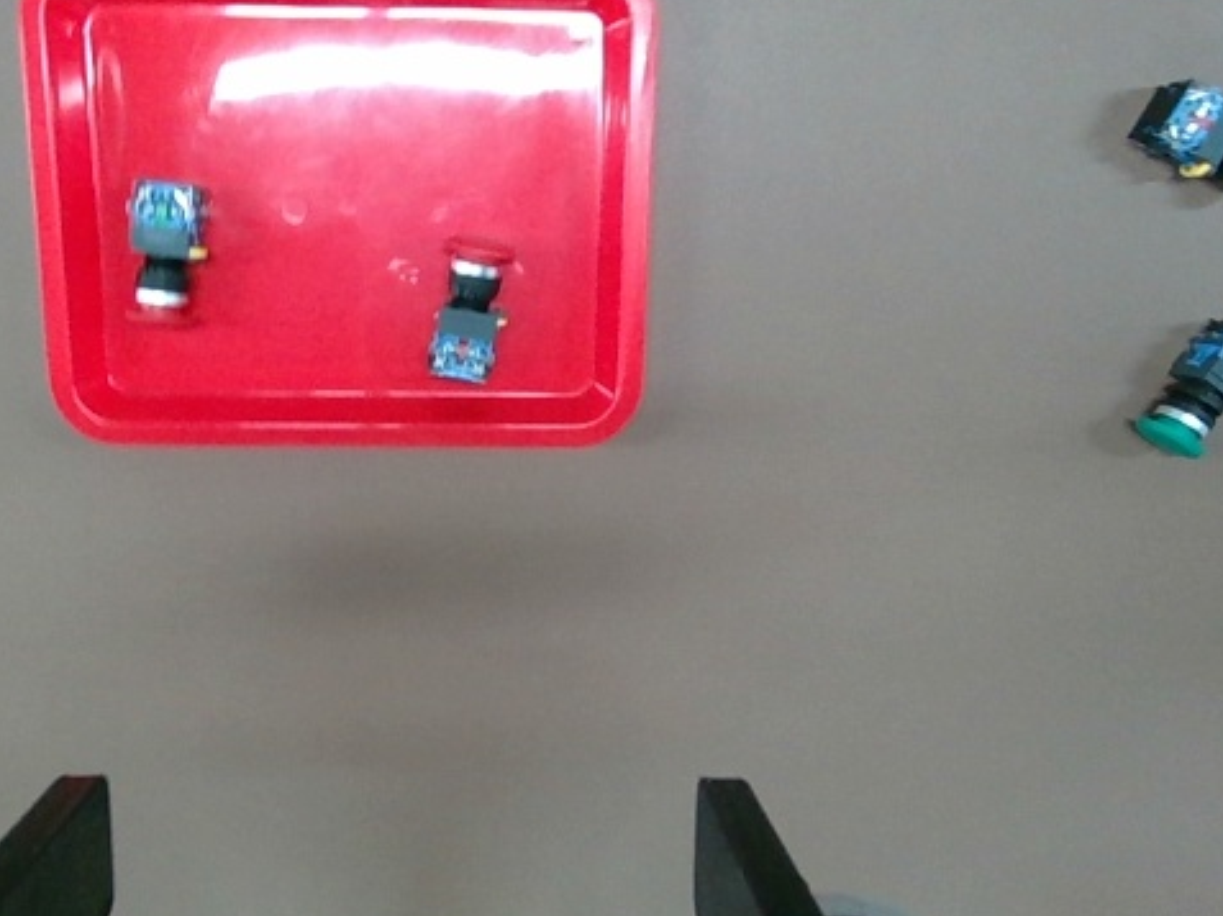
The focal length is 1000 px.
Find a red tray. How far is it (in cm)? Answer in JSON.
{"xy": [373, 106], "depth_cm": 55.2}
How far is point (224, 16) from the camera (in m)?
0.541
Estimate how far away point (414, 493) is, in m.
0.601
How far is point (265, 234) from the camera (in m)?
0.567
